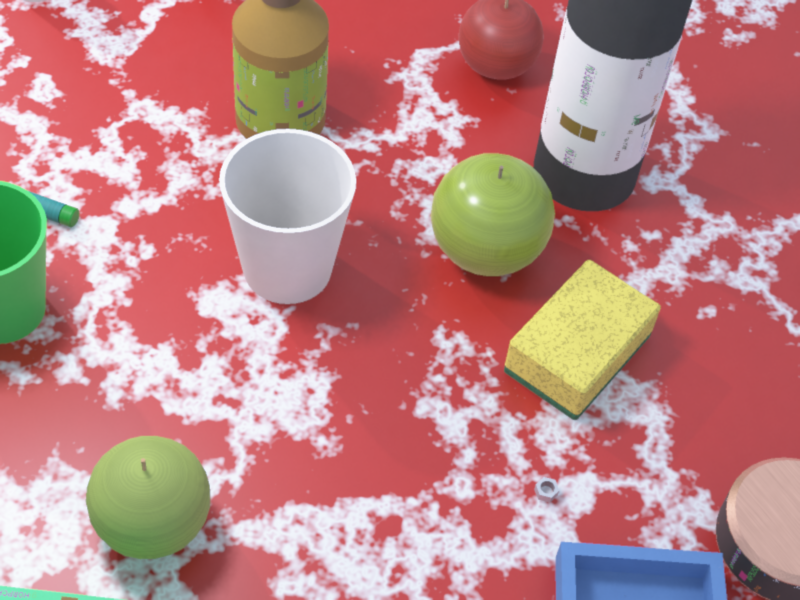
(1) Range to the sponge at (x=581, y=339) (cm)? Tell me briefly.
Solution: Estimated at 91.0 cm.
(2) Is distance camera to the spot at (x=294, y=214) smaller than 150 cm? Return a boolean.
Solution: true
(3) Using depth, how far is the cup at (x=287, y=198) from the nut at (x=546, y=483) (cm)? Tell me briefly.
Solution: 25.8 cm
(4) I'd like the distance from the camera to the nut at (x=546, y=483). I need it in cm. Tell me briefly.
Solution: It's roughly 88.3 cm from the lens.
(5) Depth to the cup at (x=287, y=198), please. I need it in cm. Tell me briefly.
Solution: The depth is 96.1 cm.
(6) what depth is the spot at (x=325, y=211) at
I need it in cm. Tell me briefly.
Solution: Maybe 95.5 cm.
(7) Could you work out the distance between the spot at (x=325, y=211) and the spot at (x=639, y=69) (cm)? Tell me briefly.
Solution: Straight line: 22.5 cm.
